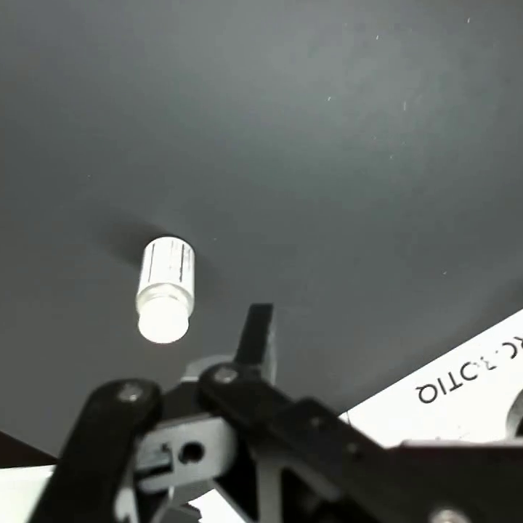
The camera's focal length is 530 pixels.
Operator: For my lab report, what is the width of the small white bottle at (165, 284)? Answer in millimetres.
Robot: About 48mm across.
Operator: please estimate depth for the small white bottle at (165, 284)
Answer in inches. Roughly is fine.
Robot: Depth: 18in.
